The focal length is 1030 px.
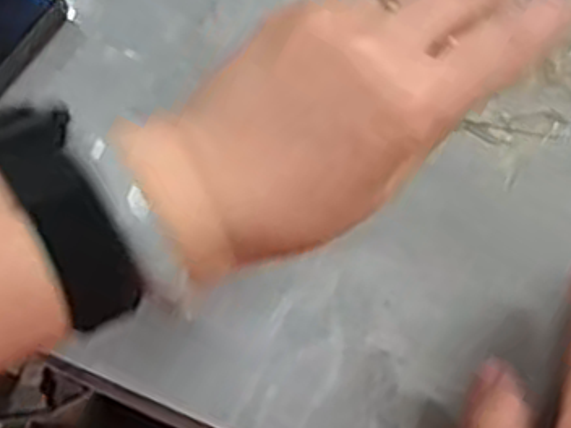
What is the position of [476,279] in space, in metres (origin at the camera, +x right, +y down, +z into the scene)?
(0.078, 0.027, 0.412)

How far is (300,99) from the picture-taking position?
12.15 inches

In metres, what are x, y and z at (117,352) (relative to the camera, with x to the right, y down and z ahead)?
(-0.065, 0.055, 0.412)

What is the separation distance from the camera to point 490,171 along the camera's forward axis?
429 millimetres

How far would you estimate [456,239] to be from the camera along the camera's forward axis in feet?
1.374

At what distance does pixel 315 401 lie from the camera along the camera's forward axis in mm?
401

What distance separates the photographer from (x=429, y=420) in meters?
0.395

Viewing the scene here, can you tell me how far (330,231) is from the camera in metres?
0.335

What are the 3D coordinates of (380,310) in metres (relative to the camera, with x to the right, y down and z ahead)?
(0.039, 0.039, 0.413)

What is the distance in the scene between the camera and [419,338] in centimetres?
40.7

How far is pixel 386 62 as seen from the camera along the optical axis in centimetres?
30.3

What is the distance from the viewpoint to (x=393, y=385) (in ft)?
1.317
